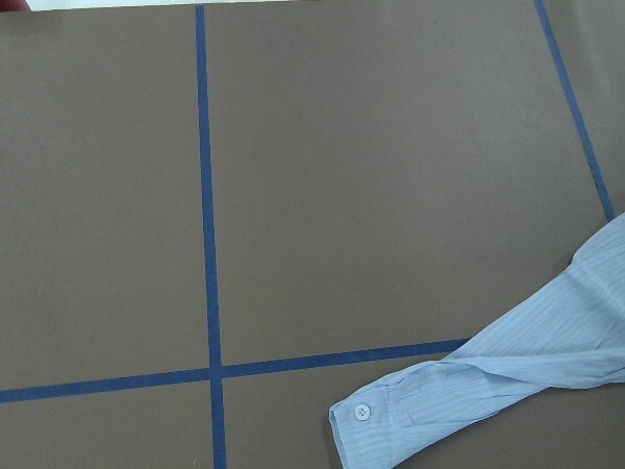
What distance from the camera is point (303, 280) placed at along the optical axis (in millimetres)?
444

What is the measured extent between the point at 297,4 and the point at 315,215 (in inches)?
10.12

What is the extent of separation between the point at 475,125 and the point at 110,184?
374 mm

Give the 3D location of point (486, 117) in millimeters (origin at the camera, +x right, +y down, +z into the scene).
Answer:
(186, -125, 517)

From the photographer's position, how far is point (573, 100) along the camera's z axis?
0.533 meters

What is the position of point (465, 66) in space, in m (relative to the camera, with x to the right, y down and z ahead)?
(0.169, -0.187, 0.538)

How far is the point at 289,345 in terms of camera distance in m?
0.423

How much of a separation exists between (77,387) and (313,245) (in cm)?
23.3

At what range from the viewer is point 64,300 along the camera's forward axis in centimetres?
42.3

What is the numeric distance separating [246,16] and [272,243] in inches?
10.57

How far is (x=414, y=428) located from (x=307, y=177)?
0.248 meters

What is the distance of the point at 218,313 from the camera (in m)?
0.429

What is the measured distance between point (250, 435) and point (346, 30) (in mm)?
428

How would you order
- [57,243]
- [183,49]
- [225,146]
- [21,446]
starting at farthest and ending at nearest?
[183,49] → [225,146] → [57,243] → [21,446]

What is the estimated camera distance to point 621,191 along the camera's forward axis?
499mm

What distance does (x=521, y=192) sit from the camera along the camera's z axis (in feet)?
1.607

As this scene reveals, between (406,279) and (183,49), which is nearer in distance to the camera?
(406,279)

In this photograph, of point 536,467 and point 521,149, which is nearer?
point 536,467

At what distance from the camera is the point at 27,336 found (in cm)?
41.1

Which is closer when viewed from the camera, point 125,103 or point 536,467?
point 536,467

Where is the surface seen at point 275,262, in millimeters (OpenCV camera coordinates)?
(-34, 26, 448)

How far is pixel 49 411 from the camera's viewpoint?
15.47 inches

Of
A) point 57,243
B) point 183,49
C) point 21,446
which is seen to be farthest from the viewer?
point 183,49
